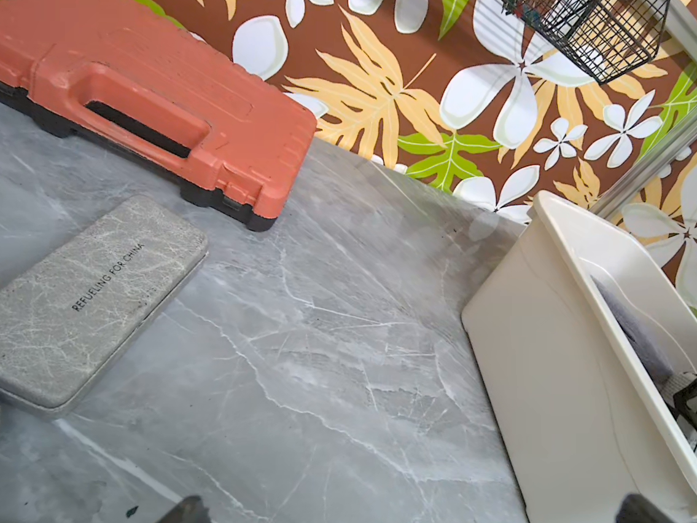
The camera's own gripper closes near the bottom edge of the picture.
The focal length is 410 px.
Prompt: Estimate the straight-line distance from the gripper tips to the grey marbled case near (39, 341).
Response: Roughly 26.0 cm

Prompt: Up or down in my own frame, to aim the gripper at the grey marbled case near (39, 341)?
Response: Down

